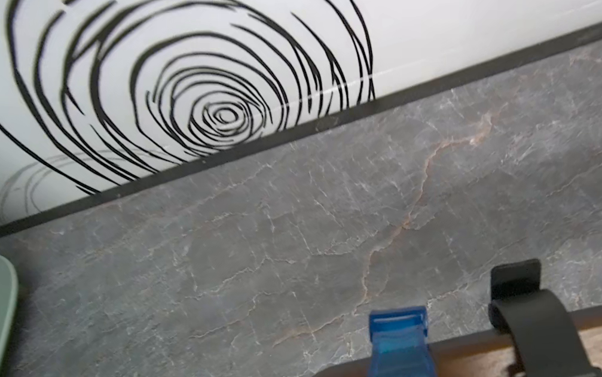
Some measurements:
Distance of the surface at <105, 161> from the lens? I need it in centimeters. 44.8 cm
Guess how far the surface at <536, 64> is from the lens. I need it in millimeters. 357 mm
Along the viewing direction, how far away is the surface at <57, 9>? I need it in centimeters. 34.2 cm
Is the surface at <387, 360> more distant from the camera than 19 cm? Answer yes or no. no
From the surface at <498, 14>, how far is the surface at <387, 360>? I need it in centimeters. 35.8 cm
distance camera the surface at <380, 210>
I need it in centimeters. 33.6 cm
